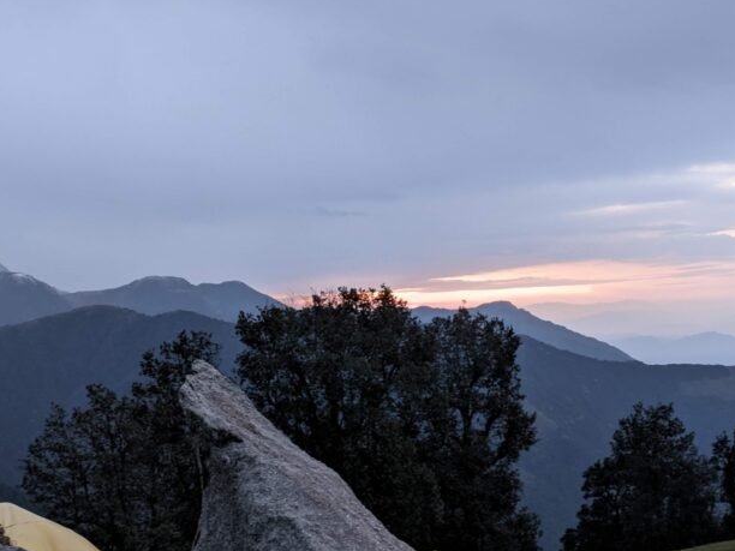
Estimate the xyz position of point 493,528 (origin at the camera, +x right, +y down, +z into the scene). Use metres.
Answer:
(9.95, 20.28, 61.00)

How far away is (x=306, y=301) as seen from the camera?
61544mm

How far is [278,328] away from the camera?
54.9m

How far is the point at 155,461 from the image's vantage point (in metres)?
52.7

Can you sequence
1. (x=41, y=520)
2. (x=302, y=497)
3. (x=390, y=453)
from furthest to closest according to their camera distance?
(x=390, y=453)
(x=41, y=520)
(x=302, y=497)

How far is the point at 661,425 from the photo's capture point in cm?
8060

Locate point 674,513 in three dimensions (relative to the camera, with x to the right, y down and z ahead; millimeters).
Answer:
(29087, 22705, 73285)

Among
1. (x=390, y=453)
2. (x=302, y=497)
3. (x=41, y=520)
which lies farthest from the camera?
(x=390, y=453)

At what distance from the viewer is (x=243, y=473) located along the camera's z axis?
16174 mm

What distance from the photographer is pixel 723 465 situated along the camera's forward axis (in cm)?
7905

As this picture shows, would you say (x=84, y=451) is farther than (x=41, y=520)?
Yes

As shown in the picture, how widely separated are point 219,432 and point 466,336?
48661 mm

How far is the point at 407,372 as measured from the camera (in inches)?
2296

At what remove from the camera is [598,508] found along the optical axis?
80428 millimetres

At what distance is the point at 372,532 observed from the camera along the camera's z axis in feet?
53.7

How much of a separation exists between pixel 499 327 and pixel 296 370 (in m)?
20.5

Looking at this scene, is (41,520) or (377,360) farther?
(377,360)

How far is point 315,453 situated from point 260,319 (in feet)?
33.9

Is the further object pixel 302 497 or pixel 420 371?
pixel 420 371

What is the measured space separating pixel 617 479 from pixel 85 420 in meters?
52.8

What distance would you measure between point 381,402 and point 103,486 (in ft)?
69.9

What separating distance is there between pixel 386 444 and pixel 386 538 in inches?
1385

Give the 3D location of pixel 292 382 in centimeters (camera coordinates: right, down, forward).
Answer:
(-537, 768, 5412)
